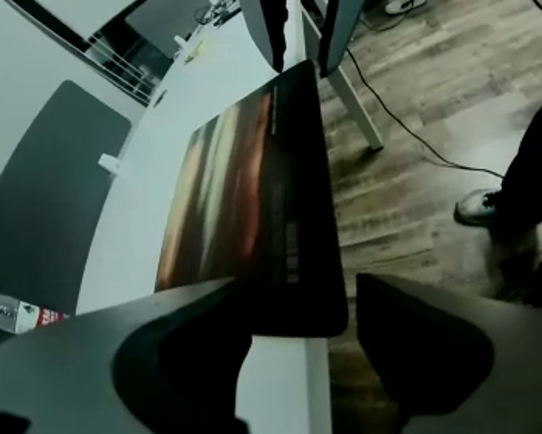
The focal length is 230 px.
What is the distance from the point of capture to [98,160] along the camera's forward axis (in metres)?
0.545

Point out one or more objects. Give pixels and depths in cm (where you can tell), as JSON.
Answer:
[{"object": "wooden floor", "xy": [423, 117], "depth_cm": 85.2}, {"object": "water bottle", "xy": [11, 309]}, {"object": "white desk", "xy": [276, 411]}, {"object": "desk mat", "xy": [246, 196], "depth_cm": 18.9}]

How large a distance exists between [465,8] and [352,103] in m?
1.173

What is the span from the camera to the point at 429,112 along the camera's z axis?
834mm

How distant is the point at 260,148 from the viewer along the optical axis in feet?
0.651

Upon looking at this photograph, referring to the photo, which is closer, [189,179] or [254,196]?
[254,196]

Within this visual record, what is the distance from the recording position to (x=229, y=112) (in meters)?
0.262

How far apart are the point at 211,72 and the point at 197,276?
408 mm

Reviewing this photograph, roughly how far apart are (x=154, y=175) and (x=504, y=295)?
102.5cm

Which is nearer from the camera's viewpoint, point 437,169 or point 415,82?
point 437,169

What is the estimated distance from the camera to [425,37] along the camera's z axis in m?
0.895

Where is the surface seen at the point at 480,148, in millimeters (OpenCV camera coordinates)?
(820, -230, 673)

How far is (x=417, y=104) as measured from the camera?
2.877 ft

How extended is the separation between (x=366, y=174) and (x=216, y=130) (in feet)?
2.915

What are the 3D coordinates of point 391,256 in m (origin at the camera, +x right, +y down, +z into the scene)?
(0.458, 0.169, 0.852)

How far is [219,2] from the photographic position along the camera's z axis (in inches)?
25.44

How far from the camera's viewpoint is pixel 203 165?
0.254 meters

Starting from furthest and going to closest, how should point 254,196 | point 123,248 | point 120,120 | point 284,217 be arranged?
point 120,120, point 123,248, point 254,196, point 284,217
